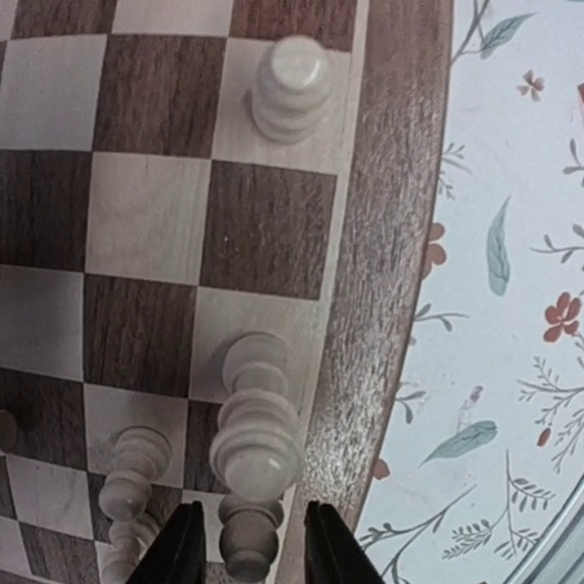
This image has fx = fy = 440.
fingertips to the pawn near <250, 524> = 12 mm
